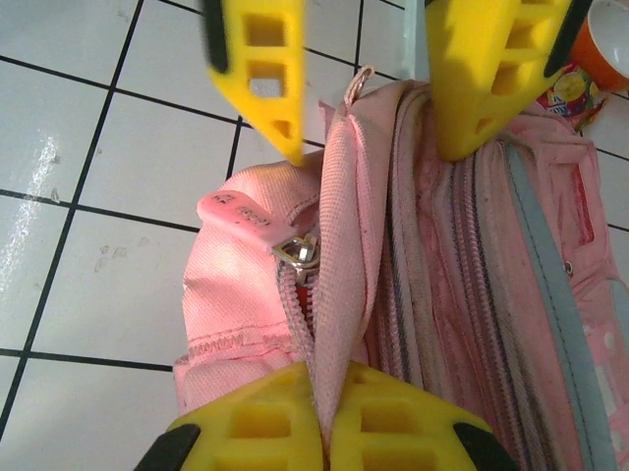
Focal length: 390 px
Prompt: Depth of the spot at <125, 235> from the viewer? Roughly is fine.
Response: The camera is 27 cm from the spot at <125, 235>.

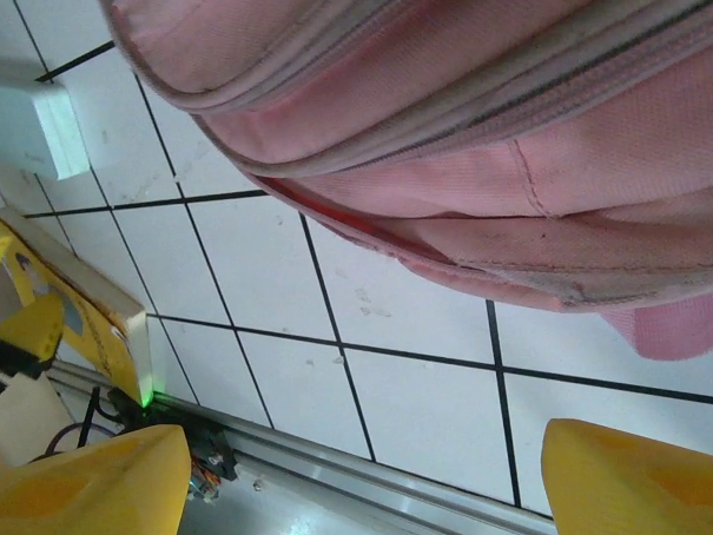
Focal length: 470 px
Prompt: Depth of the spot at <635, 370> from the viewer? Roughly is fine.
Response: The camera is 19 cm from the spot at <635, 370>.

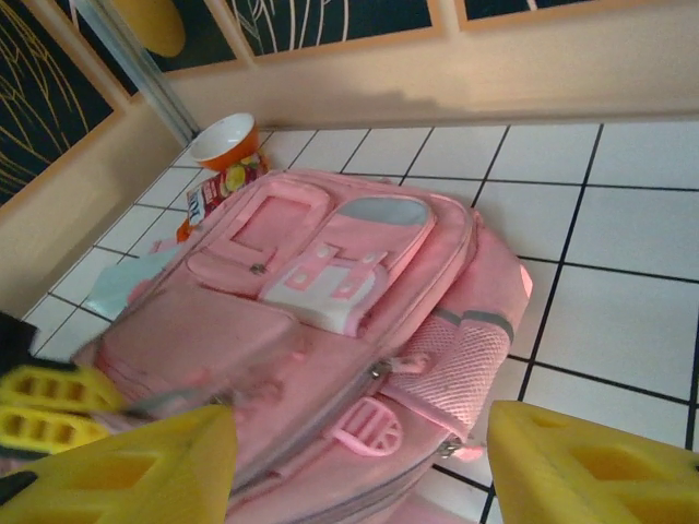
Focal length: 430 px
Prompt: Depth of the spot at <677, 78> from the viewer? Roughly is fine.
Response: The camera is 43 cm from the spot at <677, 78>.

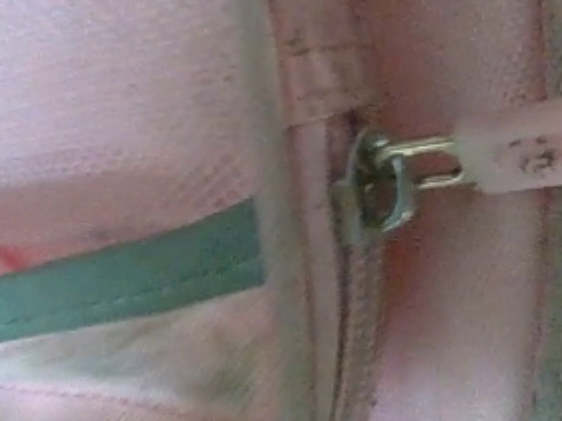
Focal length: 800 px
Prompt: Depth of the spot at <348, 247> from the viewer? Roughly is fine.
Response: The camera is 9 cm from the spot at <348, 247>.

